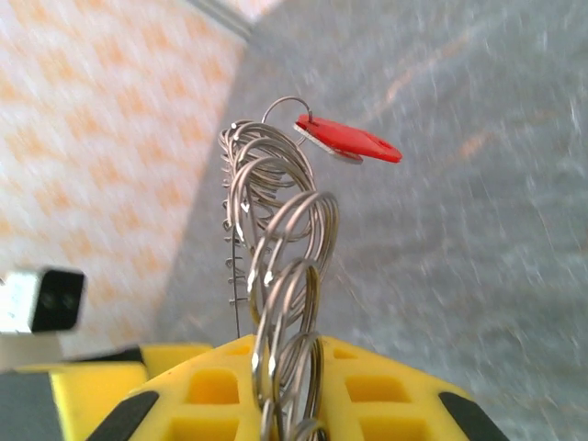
Input: Depth to point (x=344, y=242), please. (in centimetres) Answer in JSON.
Output: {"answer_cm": 32.9}
Input: Distance of point (x=290, y=51) from the lens, in centimetres? Answer in JSON.
Output: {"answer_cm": 55.2}
Input: State how much farther from the camera point (x=87, y=74) is than point (x=375, y=222). (in centimetres) Answer in JSON.
Output: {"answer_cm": 33.6}
